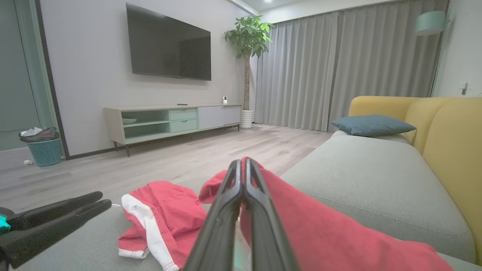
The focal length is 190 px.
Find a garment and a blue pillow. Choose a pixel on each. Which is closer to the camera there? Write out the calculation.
Garment: pixel (164, 211), depth ≈ 37.4 cm
Blue pillow: pixel (372, 125), depth ≈ 144.7 cm
Comparison: 37.4 < 144.7
Closer: garment
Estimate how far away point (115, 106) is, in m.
2.086
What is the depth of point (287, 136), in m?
3.114
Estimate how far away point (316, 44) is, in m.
3.349
